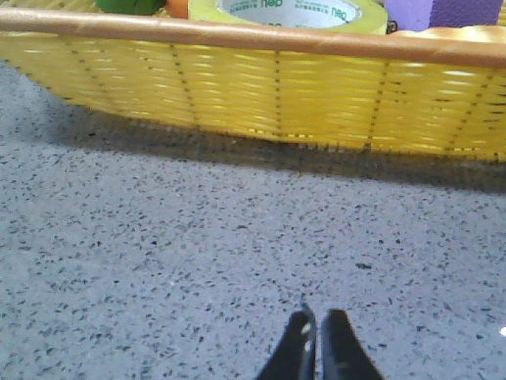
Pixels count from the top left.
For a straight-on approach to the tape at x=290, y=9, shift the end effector 1 in to the left and 3 in up.
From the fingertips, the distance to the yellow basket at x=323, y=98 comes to 5 in.
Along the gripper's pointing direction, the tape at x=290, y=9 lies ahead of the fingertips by 9 in.
